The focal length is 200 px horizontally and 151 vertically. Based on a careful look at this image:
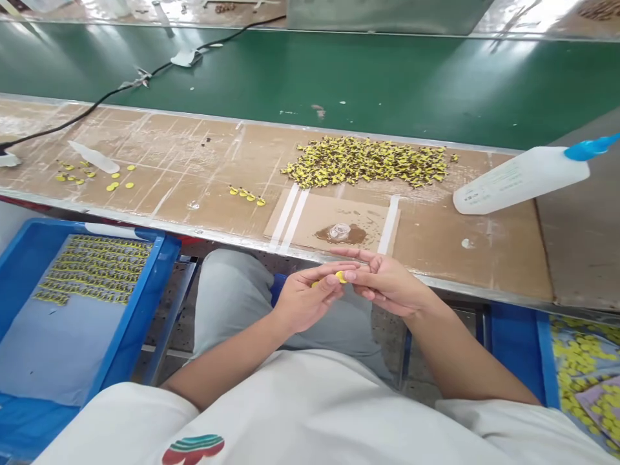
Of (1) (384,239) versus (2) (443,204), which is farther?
(2) (443,204)

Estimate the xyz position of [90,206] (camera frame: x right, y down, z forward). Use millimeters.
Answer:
(-497, -77, 385)

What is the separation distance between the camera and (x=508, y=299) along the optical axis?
39.6cm

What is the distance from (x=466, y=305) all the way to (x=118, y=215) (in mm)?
957

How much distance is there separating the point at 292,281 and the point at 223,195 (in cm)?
29.2

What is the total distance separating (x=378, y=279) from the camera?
256 millimetres

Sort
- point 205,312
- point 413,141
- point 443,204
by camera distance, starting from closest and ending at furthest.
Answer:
1. point 205,312
2. point 443,204
3. point 413,141

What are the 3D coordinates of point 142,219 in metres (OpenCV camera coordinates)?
(-0.363, -0.037, 0.386)

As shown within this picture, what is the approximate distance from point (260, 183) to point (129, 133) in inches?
16.57

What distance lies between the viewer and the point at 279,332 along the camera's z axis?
10.36 inches

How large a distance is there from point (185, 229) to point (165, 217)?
0.202 feet

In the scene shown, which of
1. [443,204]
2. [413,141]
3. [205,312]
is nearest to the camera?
[205,312]

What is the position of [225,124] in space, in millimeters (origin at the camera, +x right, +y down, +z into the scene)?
(-221, -374, 495)

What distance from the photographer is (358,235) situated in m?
0.405

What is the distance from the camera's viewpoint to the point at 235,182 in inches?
17.11

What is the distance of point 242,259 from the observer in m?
0.430

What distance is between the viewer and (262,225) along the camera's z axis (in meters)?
0.403

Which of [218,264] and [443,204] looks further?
[443,204]

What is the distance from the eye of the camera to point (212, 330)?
0.365 metres

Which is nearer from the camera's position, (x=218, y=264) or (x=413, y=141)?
(x=218, y=264)

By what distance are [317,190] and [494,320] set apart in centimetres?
63.5

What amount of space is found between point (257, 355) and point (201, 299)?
212mm

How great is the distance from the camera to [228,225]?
396 millimetres
